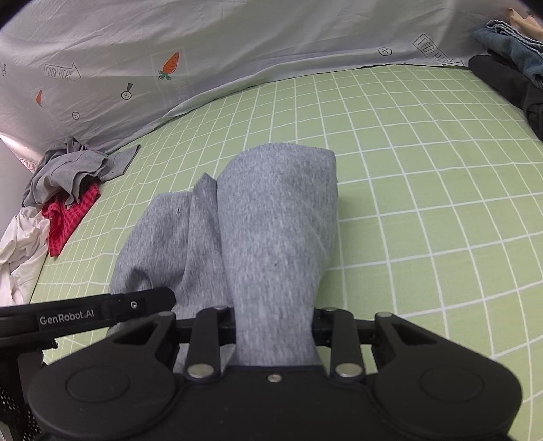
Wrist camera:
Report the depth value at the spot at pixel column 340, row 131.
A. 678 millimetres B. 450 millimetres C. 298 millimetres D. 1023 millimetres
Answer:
C
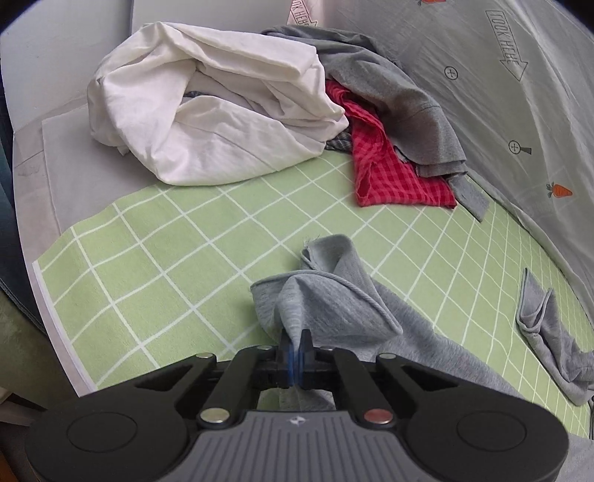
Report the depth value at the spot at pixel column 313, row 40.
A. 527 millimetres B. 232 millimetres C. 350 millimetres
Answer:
C
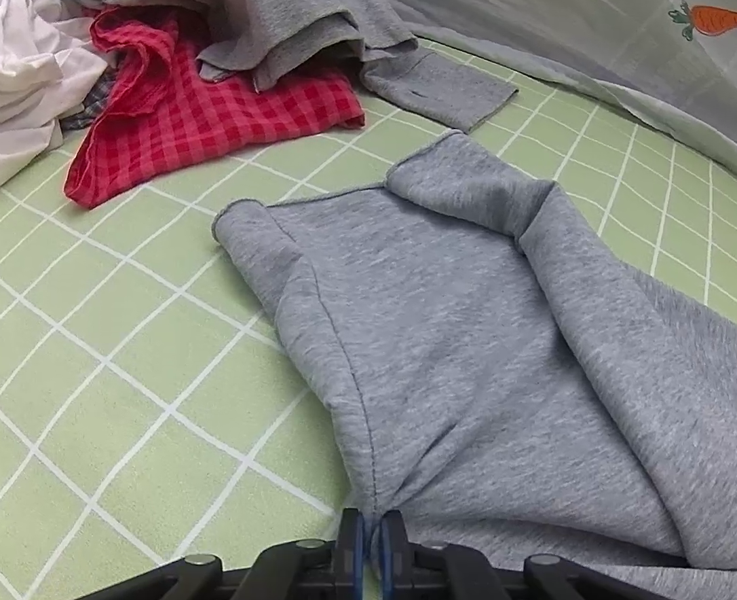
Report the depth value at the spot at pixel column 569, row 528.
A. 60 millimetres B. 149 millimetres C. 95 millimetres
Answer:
B
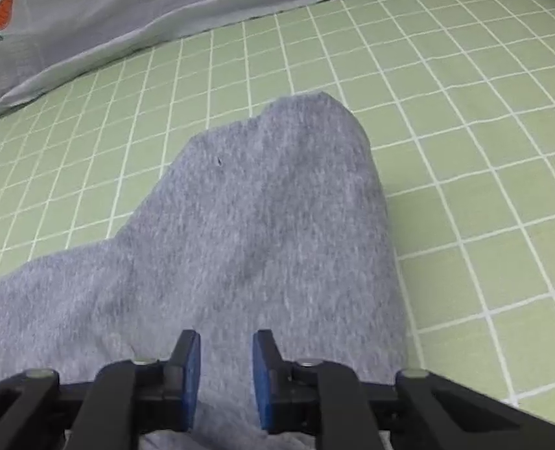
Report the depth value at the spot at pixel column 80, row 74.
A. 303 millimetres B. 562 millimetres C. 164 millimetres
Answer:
B
